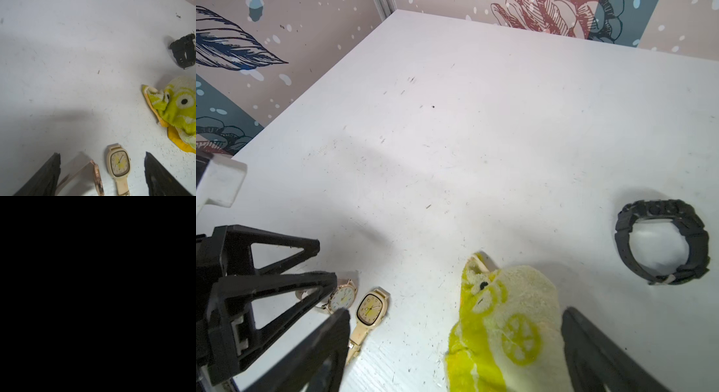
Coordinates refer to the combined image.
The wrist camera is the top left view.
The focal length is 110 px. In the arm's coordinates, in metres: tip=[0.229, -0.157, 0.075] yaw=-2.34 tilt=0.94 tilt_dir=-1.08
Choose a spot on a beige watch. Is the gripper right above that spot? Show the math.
Beige watch: at (118, 165)
Going straight down, the gripper lands at: (83, 154)
Error right in the picture: about 0.049 m
Error up in the picture: about -0.014 m
Picture right, in the arm's axes = (cos(yaw), sin(yaw)) = (cos(-2.34), sin(-2.34)) = (-0.696, -0.718)
Picture up, in the arm's axes = (-sin(yaw), cos(yaw)) = (0.718, -0.696)
Move = error right * picture right + error up * picture up = 0.049 * (-0.696, -0.718) + (-0.014) * (0.718, -0.696) = (-0.044, -0.025) m
Target = tip + move = (0.229, -0.157) + (-0.044, -0.025) = (0.185, -0.182) m
Distance to move = sqrt((-0.044)^2 + (-0.025)^2) = 0.051 m
Lined up (within 0.02 m)? 0.051 >= 0.02, so no
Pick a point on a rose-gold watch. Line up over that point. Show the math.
Rose-gold watch: at (96, 178)
Going straight down, the gripper lands at: (83, 154)
Error right in the picture: about 0.010 m
Error up in the picture: about -0.021 m
Picture right, in the arm's axes = (cos(yaw), sin(yaw)) = (cos(-2.34), sin(-2.34)) = (-0.696, -0.718)
Picture up, in the arm's axes = (-sin(yaw), cos(yaw)) = (0.718, -0.696)
Move = error right * picture right + error up * picture up = 0.010 * (-0.696, -0.718) + (-0.021) * (0.718, -0.696) = (-0.022, 0.007) m
Target = tip + move = (0.229, -0.157) + (-0.022, 0.007) = (0.207, -0.150) m
Distance to move = sqrt((-0.022)^2 + 0.007^2) = 0.023 m
Already lined up (within 0.02 m)? 0.023 >= 0.02, so no
